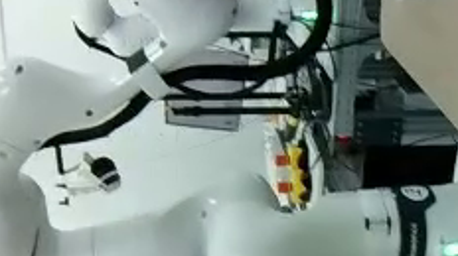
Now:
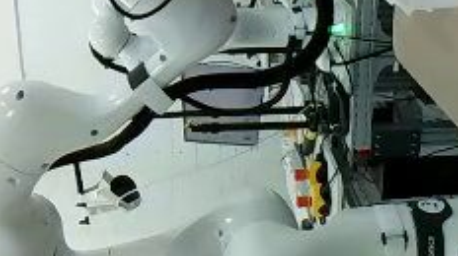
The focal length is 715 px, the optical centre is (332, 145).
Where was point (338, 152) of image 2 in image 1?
[319, 139]
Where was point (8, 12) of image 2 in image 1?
out of view
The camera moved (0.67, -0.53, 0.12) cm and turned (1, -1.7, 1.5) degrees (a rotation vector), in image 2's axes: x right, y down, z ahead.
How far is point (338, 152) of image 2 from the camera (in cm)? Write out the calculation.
In image 1: (319, 139)
Lens distortion: small
Corrected for the turn = (319, 139) rotated by (-1, 1.7, -1.5) degrees = (340, 152)
Disparity in x = 340 - 338 = 2 px, too small to triangulate
Depth by eye ≈ 224.6 cm
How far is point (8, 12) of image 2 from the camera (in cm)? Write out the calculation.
In image 1: out of view, so can't triangulate
Depth by eye ≈ 443.0 cm
